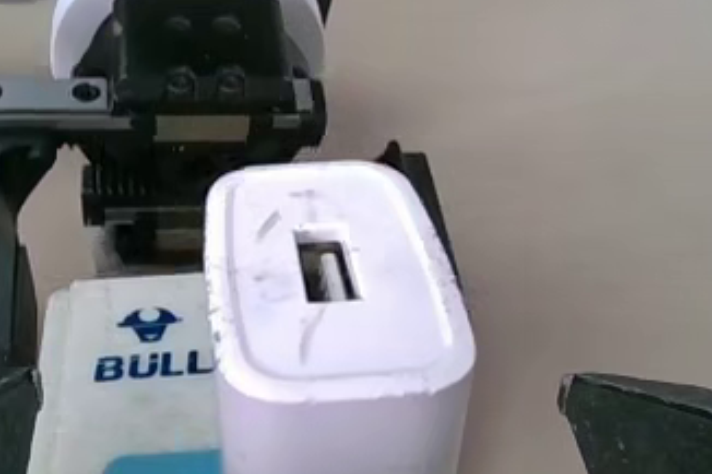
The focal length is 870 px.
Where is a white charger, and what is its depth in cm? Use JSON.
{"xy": [333, 420], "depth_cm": 8.1}
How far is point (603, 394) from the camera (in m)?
0.10
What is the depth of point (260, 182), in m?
0.11
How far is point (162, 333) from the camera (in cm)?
15.7
